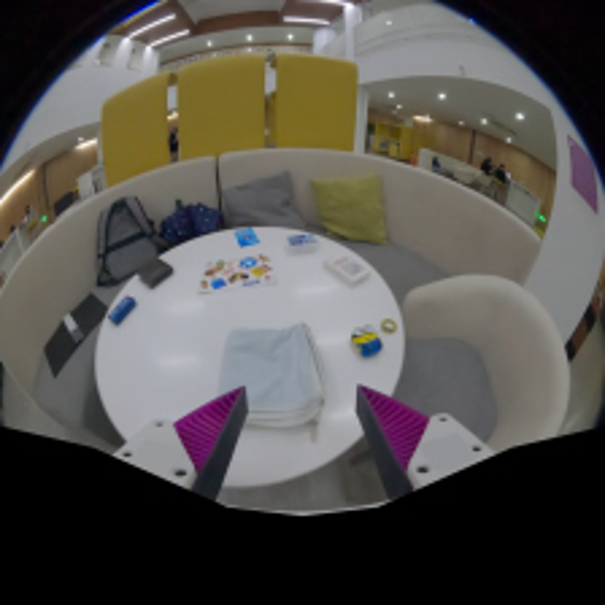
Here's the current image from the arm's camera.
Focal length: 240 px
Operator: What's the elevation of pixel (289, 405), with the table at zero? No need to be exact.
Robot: 15 millimetres
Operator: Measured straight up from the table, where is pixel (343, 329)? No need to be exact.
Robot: 0 millimetres
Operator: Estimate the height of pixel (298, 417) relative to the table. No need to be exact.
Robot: 16 millimetres
